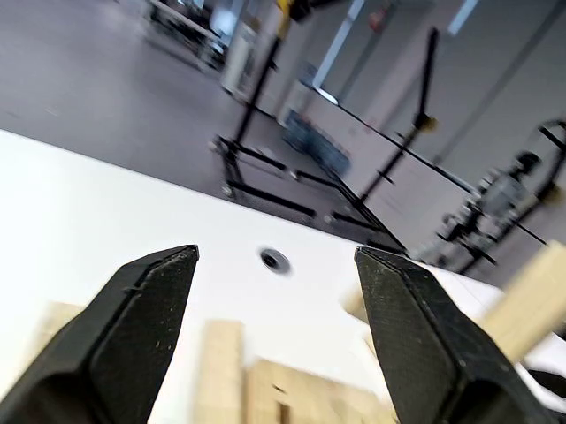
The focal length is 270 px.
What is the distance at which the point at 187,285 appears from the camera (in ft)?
0.323

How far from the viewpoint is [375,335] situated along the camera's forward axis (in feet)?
0.283

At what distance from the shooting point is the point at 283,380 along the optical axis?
241mm

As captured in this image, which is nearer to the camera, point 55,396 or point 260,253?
point 55,396

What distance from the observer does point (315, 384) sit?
0.254 m

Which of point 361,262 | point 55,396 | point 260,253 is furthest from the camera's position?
point 260,253

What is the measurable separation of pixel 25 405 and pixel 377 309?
0.081 meters

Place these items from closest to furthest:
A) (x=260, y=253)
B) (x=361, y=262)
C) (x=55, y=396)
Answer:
(x=55, y=396)
(x=361, y=262)
(x=260, y=253)

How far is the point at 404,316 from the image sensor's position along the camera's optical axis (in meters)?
0.068

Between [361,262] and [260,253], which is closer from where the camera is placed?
[361,262]

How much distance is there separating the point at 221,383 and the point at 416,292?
201mm

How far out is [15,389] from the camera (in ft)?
0.135

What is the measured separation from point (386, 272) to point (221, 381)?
0.194m

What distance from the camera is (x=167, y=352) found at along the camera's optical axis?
0.083 metres

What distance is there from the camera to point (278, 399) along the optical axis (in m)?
0.227

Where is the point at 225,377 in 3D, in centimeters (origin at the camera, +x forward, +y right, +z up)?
(22.0, -4.7, -11.9)

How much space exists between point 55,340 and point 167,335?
3.3 cm

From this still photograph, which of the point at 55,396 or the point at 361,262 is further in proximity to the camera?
the point at 361,262

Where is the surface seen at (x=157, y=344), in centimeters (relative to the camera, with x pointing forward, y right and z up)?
(7.3, -3.4, -3.1)

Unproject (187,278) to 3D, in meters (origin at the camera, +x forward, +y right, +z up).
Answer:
(0.096, -0.034, -0.017)

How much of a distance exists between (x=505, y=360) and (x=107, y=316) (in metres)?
0.083

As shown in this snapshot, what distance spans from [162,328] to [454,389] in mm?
72

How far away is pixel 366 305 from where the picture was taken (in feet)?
0.307
